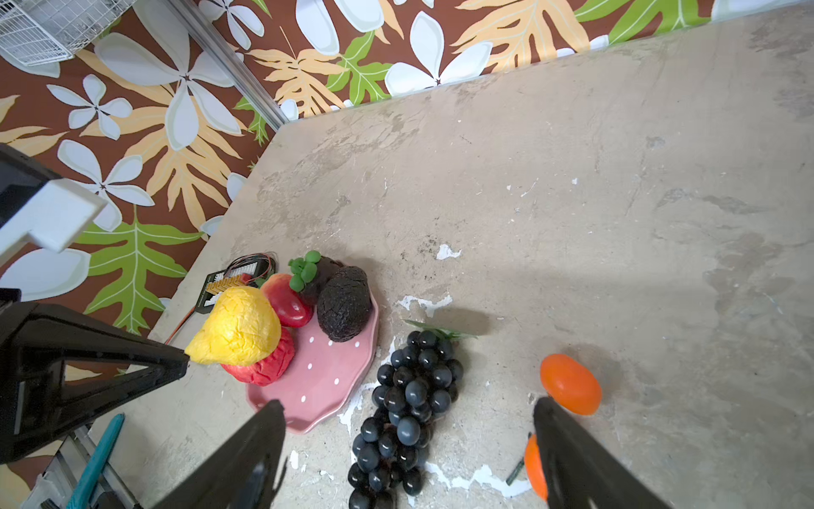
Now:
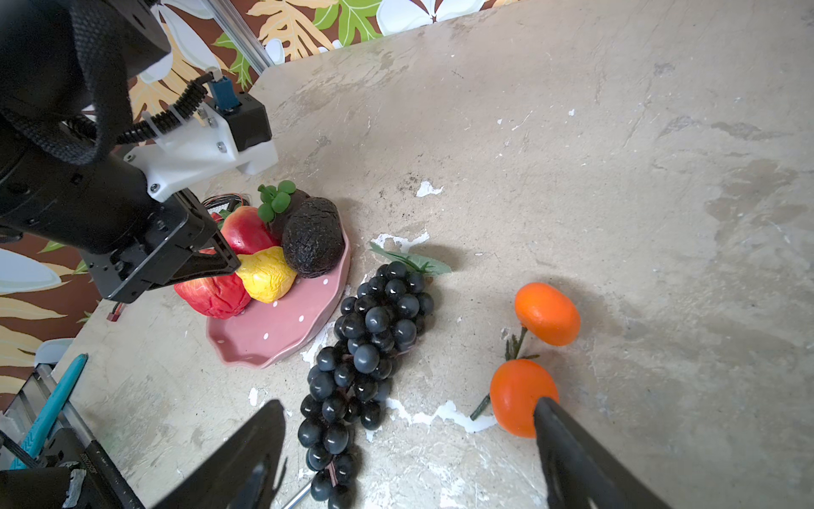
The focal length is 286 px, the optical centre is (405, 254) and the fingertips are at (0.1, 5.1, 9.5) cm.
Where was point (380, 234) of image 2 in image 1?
[404, 296]
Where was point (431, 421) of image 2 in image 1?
[469, 486]
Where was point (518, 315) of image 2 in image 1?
[544, 384]
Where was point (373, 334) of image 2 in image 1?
[413, 406]
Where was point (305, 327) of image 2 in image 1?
[342, 391]
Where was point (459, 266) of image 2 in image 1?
[483, 330]
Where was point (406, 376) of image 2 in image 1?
[441, 440]
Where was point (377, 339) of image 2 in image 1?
[417, 411]
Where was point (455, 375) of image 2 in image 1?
[488, 439]
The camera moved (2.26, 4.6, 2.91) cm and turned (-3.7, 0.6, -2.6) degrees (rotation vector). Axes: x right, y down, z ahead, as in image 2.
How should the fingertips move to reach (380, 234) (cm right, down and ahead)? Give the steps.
Same point in image 1: (404, 296)
Lens distortion: small, but non-square pixels can throw off triangulation
Depth ≈ 32.1 cm
Right of the camera ≈ -2.8 cm
Down from the camera ≈ -2.0 cm
Offset = (right, down, depth) - fingertips = (-2.8, -2.0, 32.1) - (0.1, 5.1, 9.5) = (-2.9, -7.1, 22.6) cm
Between the fingers? no
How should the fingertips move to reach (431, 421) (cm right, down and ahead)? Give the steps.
Same point in image 1: (469, 486)
Lens distortion: small, but non-square pixels can throw off triangulation
Depth ≈ 21.8 cm
Right of the camera ≈ 2.0 cm
Down from the camera ≈ 11.9 cm
Offset = (right, down, depth) - fingertips = (2.0, 11.9, 21.8) - (0.1, 5.1, 9.5) = (1.9, 6.8, 12.3) cm
Between the fingers? no
